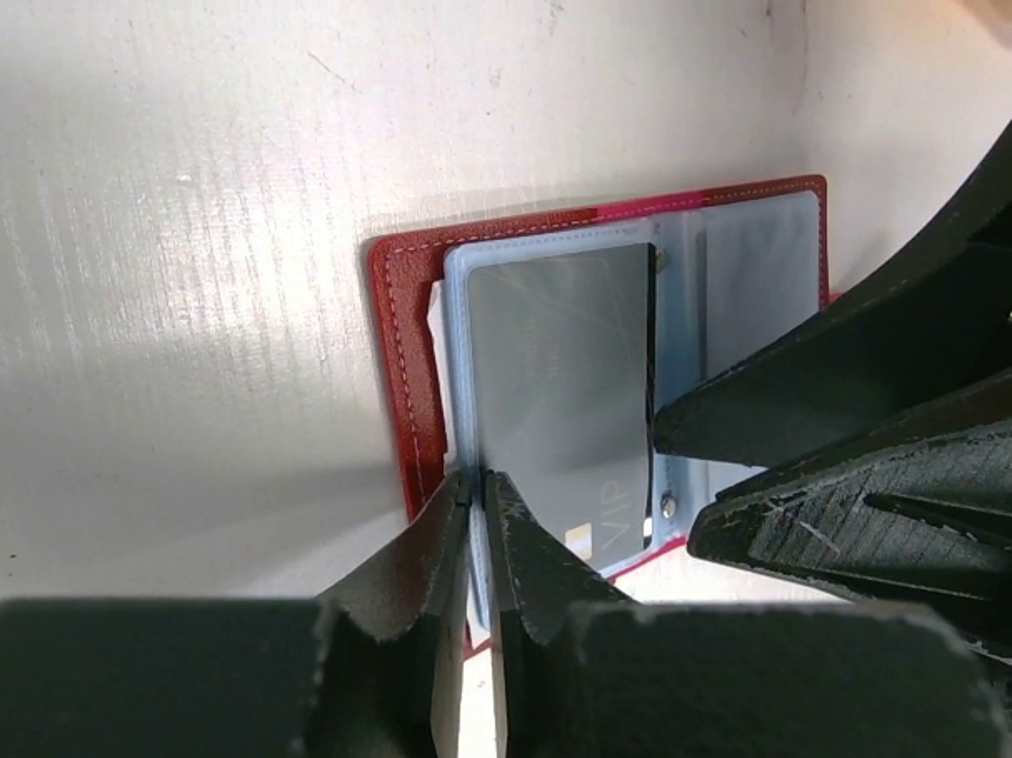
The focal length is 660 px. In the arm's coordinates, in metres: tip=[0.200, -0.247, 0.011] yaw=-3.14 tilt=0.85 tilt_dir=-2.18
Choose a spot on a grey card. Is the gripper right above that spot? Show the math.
Grey card: pixel (562, 383)
Spot straight below the gripper: (475, 485)
Offset right in the image ≈ 0.024 m
Offset up in the image ≈ 0.022 m
Image right, in the arm's axes = (cos(yaw), sin(yaw)) = (cos(-3.14), sin(-3.14)) = (-1.000, -0.002)
Image up, in the arm's axes = (-sin(yaw), cos(yaw)) = (0.002, -1.000)
Move = offset right × image right + offset up × image up = 0.024 × (-1.000, -0.002) + 0.022 × (0.002, -1.000) = (-0.024, -0.022) m
Target = tip + move = (0.200, -0.247) + (-0.024, -0.022) = (0.176, -0.269) m
Distance to move = √((-0.024)² + (-0.022)²) = 0.033 m
Lined up (within 0.02 m)? 0.033 ≥ 0.02, so no
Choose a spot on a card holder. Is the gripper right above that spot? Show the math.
Card holder: pixel (404, 369)
Spot straight below the gripper: (475, 485)
Offset right in the image ≈ -0.015 m
Offset up in the image ≈ 0.028 m
Image right, in the arm's axes = (cos(yaw), sin(yaw)) = (cos(-3.14), sin(-3.14)) = (-1.000, -0.002)
Image up, in the arm's axes = (-sin(yaw), cos(yaw)) = (0.002, -1.000)
Move = offset right × image right + offset up × image up = -0.015 × (-1.000, -0.002) + 0.028 × (0.002, -1.000) = (0.015, -0.028) m
Target = tip + move = (0.200, -0.247) + (0.015, -0.028) = (0.215, -0.275) m
Distance to move = √(0.015² + (-0.028)²) = 0.032 m
Lined up (within 0.02 m)? 0.032 ≥ 0.02, so no
